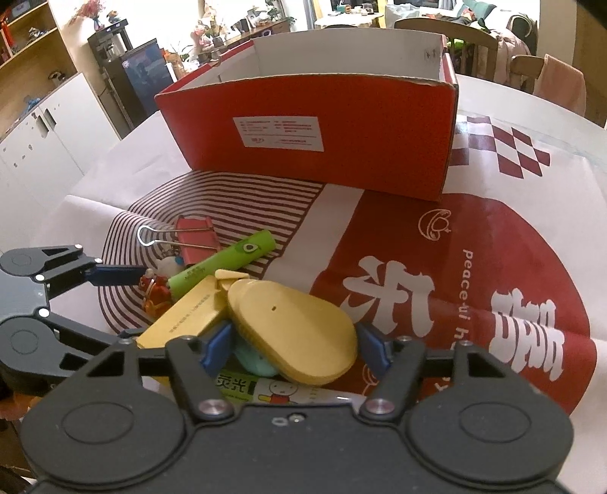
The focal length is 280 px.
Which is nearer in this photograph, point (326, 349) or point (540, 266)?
point (326, 349)

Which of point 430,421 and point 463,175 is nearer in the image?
point 430,421

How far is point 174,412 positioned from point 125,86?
2412 mm

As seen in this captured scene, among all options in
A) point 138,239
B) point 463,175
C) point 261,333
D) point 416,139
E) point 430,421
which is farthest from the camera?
point 138,239

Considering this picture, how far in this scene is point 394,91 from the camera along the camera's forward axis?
14.4 cm

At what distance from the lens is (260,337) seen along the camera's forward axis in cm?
12.1

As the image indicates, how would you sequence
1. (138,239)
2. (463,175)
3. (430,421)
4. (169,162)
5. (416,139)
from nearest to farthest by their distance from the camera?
(430,421)
(416,139)
(463,175)
(138,239)
(169,162)

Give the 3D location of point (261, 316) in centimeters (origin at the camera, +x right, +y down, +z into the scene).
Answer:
(-1.7, 2.6, 12.7)

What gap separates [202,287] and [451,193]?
0.205 metres

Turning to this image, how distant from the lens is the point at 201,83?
0.270 metres

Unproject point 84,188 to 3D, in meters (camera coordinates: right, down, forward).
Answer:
(-0.369, -0.124, 0.374)

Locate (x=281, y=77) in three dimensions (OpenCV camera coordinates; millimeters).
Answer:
(-11, -126, 166)

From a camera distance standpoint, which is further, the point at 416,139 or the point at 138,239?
the point at 138,239

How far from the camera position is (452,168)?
22.4 centimetres

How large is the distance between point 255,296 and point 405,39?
34.3cm

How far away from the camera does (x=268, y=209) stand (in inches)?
9.48

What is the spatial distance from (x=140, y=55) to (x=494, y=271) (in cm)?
248.7

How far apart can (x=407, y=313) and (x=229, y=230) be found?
155 millimetres

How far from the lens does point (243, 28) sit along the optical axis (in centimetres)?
265.1

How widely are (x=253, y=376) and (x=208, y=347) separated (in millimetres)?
60

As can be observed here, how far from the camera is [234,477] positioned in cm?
3.7

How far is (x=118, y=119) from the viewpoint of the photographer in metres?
1.759

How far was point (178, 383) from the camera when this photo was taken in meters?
0.066
